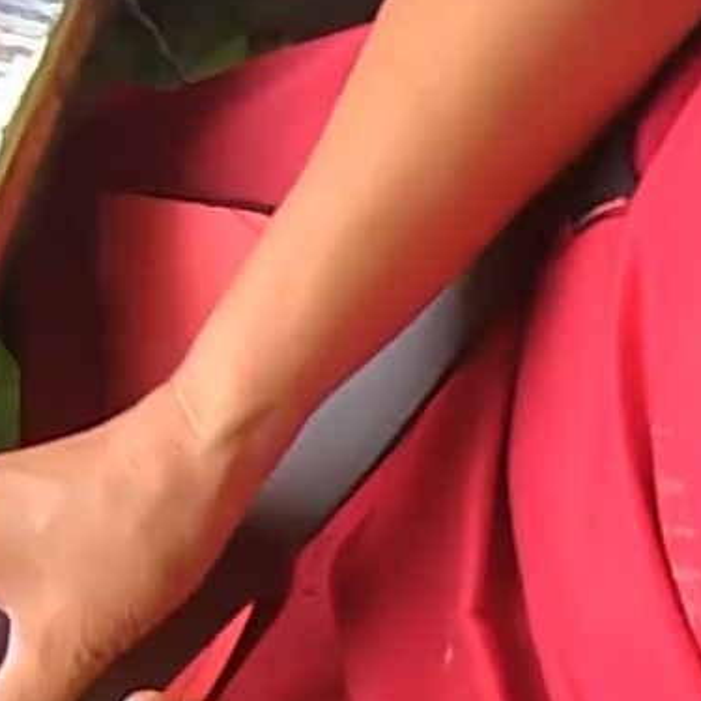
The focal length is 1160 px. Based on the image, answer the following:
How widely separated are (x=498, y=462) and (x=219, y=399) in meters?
0.09

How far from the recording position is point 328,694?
397mm

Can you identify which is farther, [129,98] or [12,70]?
[129,98]

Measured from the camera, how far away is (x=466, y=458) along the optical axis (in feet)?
1.21

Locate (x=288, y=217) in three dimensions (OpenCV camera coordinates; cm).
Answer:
(-1.7, -3.7, 33.0)

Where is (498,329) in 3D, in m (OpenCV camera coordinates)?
(0.047, -0.006, 0.375)

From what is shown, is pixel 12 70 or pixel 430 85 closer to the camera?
pixel 430 85

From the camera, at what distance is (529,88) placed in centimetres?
32.9

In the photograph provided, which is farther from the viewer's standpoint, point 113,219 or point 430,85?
point 113,219

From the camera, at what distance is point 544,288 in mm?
361

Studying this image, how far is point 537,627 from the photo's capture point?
342 millimetres

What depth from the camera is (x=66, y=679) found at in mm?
315

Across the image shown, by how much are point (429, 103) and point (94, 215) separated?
23.9 cm

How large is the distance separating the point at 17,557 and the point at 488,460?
0.464 ft

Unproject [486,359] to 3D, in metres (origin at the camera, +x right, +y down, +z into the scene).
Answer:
(0.044, 0.003, 0.375)

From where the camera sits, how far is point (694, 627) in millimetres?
288

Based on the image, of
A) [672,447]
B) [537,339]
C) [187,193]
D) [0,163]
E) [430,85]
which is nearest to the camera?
[672,447]

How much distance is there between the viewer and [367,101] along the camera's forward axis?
1.070 feet

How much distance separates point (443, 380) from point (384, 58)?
11.3 cm

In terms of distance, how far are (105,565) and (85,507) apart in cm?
1.7

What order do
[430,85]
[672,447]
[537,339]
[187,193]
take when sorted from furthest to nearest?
[187,193], [537,339], [430,85], [672,447]

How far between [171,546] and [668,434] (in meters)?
0.13
